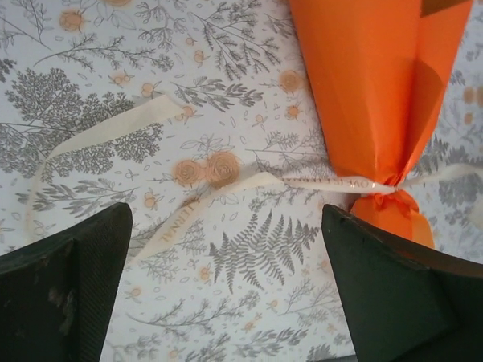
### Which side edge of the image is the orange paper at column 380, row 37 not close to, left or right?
Left.

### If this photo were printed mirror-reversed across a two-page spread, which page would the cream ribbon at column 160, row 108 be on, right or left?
Right.

